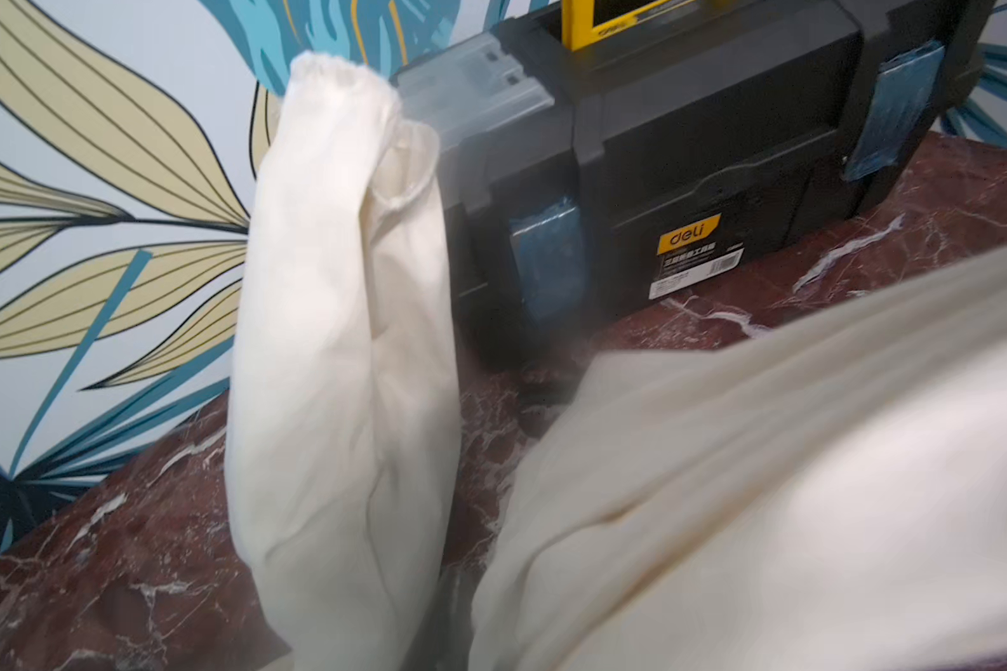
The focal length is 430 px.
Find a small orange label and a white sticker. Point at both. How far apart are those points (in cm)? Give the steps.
Small orange label: at (683, 237), depth ≈ 32.5 cm
White sticker: at (729, 260), depth ≈ 36.5 cm
Gap in the image plane ≈ 5.8 cm
Depth gap = 36.5 − 32.5 = 4.0 cm
Distance = √(gap in the image plane² + depth gap²) = √(5.8² + 4.0²) = 7.0 cm
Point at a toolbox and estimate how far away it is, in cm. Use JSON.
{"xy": [666, 123], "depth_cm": 25.5}
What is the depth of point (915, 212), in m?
0.379
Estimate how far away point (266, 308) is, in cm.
16.3
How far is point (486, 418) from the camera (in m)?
0.357
